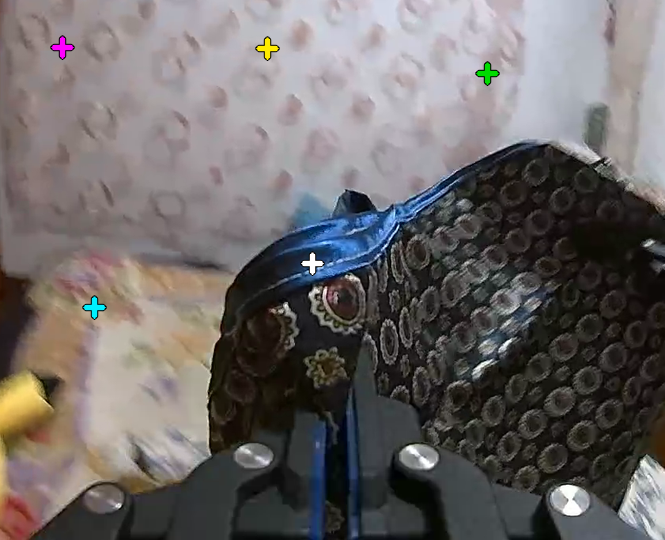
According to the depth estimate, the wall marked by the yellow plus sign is 1.8 m from the camera.
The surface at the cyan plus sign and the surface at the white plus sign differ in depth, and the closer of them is the surface at the white plus sign.
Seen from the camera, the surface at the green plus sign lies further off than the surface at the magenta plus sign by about 0.5 m.
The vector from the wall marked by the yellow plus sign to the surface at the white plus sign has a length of 1.9 m.
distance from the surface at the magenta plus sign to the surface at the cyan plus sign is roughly 1.2 m
